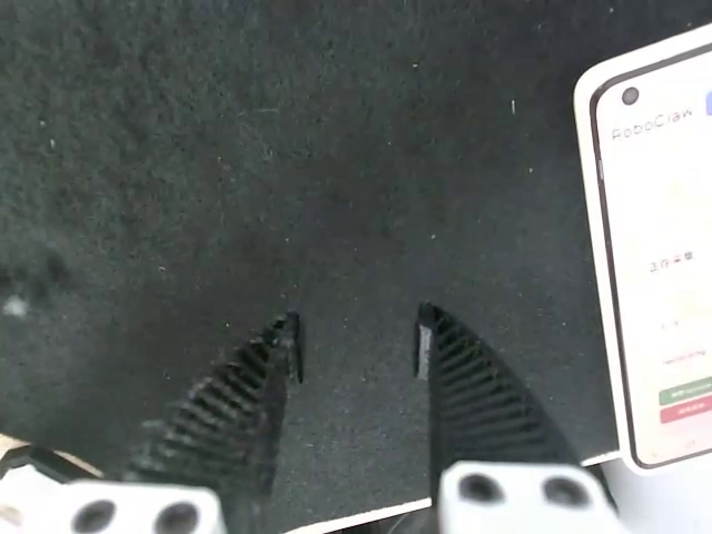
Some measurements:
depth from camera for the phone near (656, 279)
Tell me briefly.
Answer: Estimated at 171 millimeters.
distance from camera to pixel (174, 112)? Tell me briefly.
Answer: 146 millimeters.
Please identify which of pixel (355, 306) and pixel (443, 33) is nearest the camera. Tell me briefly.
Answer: I'd say pixel (443, 33).
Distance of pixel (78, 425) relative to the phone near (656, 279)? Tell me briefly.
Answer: They're about 211 millimeters apart.
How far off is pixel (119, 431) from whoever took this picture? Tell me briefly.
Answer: Around 188 millimeters.
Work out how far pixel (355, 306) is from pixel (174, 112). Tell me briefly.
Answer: That's roughly 82 millimeters.
